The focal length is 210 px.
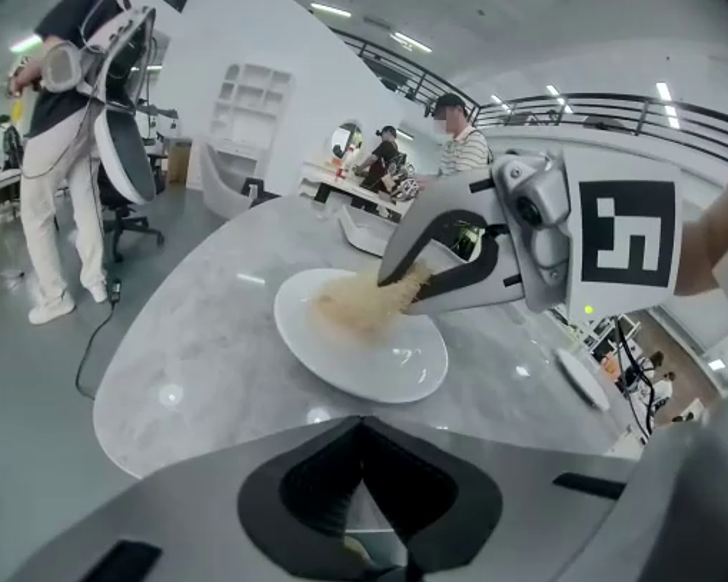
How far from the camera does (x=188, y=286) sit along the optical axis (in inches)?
5.73

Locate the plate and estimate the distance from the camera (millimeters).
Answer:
[391,365], 157 millimeters

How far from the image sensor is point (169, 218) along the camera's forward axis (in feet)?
5.271

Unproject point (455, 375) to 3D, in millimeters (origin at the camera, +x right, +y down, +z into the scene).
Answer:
(87, 79, 186)

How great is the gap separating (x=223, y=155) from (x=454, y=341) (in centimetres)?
361.6

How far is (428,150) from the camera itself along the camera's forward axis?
435.7cm

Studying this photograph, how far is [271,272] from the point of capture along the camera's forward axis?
0.207m

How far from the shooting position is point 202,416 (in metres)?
0.081

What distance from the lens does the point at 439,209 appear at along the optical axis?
134mm

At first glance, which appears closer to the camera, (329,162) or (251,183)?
(251,183)

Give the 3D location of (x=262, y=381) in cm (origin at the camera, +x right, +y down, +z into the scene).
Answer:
(-6.0, 5.2, 11.2)

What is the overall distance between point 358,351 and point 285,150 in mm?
3560

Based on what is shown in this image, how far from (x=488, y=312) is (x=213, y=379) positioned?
42.5cm

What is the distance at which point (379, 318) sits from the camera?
0.162 m

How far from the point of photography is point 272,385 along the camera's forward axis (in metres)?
0.113

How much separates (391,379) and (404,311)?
0.053 metres

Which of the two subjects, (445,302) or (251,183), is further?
(251,183)

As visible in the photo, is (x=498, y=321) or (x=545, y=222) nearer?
(x=545, y=222)
